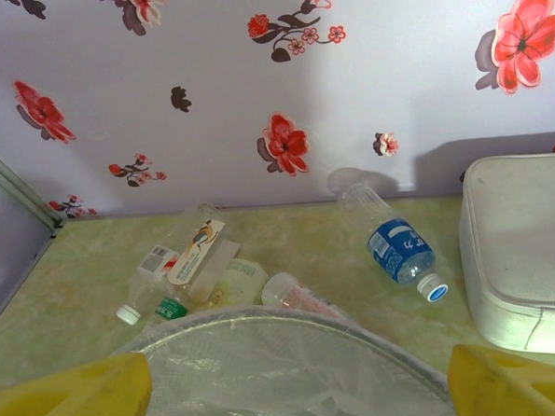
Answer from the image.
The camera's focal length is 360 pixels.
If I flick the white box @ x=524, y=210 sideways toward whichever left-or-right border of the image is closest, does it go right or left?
right
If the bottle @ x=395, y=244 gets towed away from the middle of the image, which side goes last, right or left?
left
